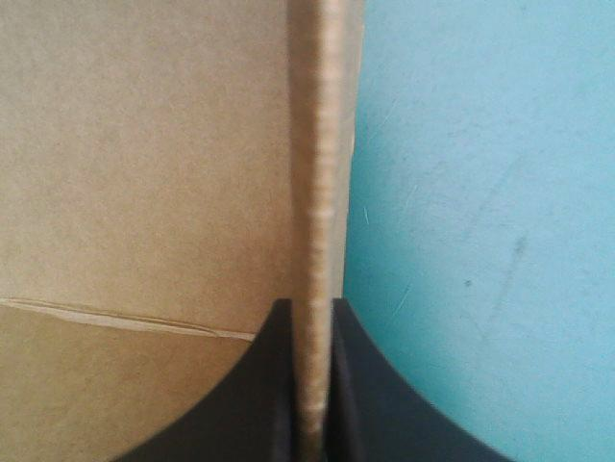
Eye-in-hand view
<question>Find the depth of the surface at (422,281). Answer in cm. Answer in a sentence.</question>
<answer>It's 30.5 cm away.</answer>
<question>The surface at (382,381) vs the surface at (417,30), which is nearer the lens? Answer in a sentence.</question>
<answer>The surface at (382,381) sits closer.</answer>
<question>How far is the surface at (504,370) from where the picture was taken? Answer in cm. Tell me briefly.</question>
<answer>29.5 cm, roughly.</answer>
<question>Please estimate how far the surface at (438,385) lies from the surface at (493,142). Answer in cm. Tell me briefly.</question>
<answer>Close to 15.7 cm.</answer>
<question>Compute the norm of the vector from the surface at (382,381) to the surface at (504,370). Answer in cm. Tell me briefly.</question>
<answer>roughly 24.9 cm</answer>
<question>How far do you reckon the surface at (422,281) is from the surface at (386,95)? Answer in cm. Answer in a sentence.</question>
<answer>My estimate is 12.3 cm.</answer>
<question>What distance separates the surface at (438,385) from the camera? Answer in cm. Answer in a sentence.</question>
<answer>I'd estimate 30.1 cm.</answer>
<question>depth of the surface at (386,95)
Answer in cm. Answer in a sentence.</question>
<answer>It's 31.3 cm away.</answer>
